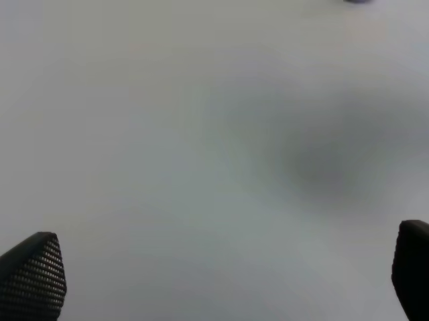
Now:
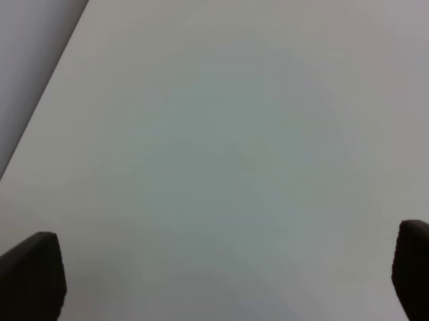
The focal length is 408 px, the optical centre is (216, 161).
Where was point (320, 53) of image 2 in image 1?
[159, 35]
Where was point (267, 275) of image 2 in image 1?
[174, 256]
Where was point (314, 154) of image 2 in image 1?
[182, 130]
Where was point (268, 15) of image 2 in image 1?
[96, 9]
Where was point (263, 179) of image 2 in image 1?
[142, 169]
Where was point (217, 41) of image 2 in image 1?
[52, 47]
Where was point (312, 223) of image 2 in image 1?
[200, 193]
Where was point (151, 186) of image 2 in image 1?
[29, 214]
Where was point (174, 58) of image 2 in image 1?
[10, 76]
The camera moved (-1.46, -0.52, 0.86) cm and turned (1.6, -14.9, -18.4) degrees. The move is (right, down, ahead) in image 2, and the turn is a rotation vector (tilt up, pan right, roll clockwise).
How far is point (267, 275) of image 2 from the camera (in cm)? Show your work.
Same point in image 1: (174, 256)
Lens distortion: small
Without the rotation = (174, 256) rotated by (-1.6, 14.9, 18.4) degrees = (249, 266)
Disparity in x = 249 − 267 = -18 px
Pixels from centre = 249 − 216 = 33 px
Depth = (focal length × move right − pixels from centre × move ahead) ÷ disparity = (408 × (-1.46) − 33 × 0.86) ÷ (-18) = (-595.68 − 28.38) ÷ (-18) = -624.06 ÷ (-18) = 34.7 cm
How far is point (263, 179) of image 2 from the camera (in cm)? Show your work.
Same point in image 1: (142, 169)
Lens distortion: small
Without the rotation = (142, 169) rotated by (-1.6, 14.9, 18.4) degrees = (247, 173)
Disparity in x = 247 − 263 = -16 px
Pixels from centre = 247 − 216 = 31 px
Depth = (focal length × move right − pixels from centre × move ahead) ÷ disparity = (408 × (-1.46) − 31 × 0.86) ÷ (-16) = (-595.68 − 26.66) ÷ (-16) = -622.34 ÷ (-16) = 38.9 cm
